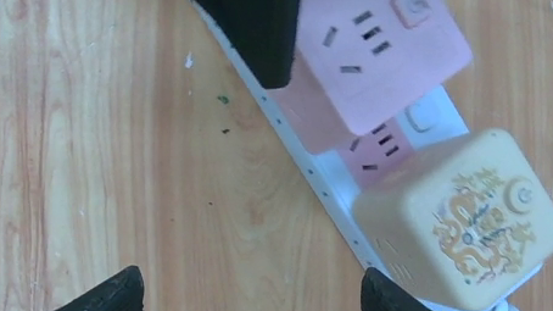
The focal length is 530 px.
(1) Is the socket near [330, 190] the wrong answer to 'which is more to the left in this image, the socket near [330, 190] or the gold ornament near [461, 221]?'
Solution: No.
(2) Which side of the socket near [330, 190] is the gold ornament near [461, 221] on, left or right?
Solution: Right.
